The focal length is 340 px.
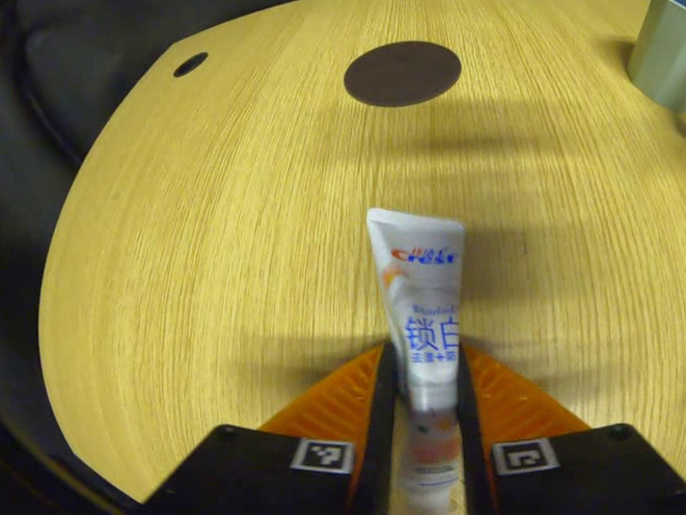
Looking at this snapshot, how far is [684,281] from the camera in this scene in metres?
0.104

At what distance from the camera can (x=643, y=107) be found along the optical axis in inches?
5.40

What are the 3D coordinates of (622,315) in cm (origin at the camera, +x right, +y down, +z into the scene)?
(13.1, 3.8, 11.6)

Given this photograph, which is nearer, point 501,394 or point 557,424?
point 557,424

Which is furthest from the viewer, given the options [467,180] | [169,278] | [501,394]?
[169,278]

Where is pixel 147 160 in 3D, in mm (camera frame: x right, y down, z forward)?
(-202, -97, 277)

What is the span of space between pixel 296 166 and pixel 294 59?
0.497 ft

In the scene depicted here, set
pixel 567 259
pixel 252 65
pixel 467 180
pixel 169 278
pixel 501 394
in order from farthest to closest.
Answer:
pixel 252 65 > pixel 169 278 > pixel 467 180 > pixel 567 259 > pixel 501 394

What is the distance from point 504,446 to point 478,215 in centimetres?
12.8

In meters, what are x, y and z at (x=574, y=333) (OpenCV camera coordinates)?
(0.104, 0.045, 0.124)

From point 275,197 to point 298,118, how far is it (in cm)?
7.5

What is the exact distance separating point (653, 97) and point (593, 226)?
147mm

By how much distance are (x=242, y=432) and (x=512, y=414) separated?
82 mm

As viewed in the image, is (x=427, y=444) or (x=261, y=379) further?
(x=261, y=379)

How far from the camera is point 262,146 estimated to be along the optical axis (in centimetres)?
22.5

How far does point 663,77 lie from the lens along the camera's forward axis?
0.111 m

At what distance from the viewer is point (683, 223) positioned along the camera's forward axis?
11.1 cm

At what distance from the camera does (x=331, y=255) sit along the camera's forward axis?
17.8 cm

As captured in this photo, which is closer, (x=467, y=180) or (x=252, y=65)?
(x=467, y=180)

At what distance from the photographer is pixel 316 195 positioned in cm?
19.4

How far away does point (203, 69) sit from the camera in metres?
0.318

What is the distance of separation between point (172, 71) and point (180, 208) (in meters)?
0.301

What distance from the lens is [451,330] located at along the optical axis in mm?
119
